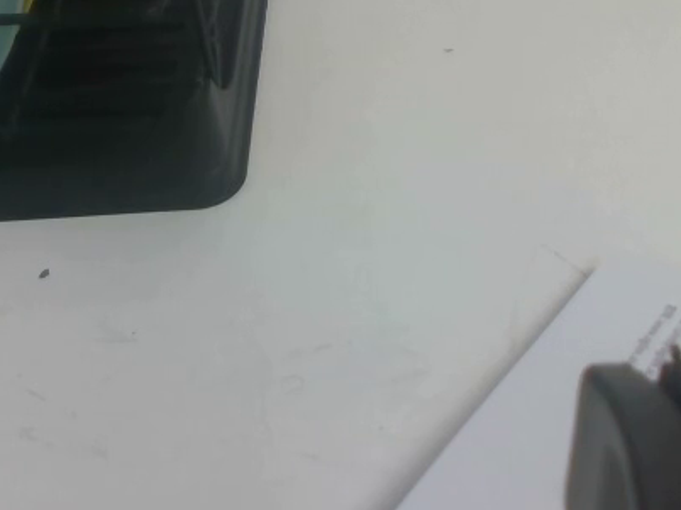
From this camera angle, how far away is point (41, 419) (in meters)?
0.293

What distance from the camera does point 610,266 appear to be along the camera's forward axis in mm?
324

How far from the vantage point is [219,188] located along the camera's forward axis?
35.8cm

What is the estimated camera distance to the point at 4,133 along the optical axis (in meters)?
0.349

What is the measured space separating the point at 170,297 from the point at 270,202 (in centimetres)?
5.5

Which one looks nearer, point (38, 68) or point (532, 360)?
point (532, 360)

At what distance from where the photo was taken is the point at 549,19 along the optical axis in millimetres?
431

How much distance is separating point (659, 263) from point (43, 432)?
7.55 inches

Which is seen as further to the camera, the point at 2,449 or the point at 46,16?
the point at 46,16

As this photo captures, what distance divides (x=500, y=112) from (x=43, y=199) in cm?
17.1

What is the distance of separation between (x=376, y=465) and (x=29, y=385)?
10.9cm

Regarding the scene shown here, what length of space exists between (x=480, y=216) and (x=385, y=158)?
0.044 meters

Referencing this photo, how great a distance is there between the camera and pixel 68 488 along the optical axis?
273 millimetres

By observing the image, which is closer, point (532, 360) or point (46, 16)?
point (532, 360)

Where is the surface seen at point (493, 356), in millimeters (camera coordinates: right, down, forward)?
(44, 29, 302)

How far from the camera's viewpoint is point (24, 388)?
0.996 feet

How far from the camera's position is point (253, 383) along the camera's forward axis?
298 millimetres

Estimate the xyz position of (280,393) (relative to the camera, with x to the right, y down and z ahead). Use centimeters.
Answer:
(-1.7, 4.0, 29.5)

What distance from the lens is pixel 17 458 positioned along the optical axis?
0.282m

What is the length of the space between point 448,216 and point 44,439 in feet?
0.496

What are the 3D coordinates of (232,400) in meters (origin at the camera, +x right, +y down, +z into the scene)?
(-0.031, 0.042, 0.293)
